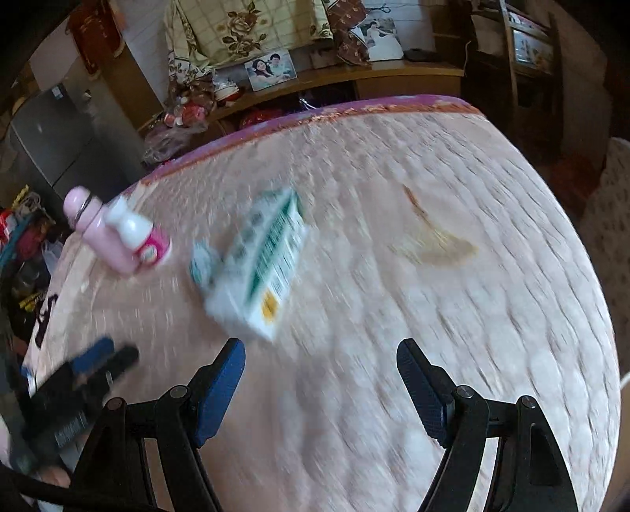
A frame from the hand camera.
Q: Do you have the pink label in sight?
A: yep
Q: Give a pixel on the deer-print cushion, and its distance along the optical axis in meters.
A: not in frame
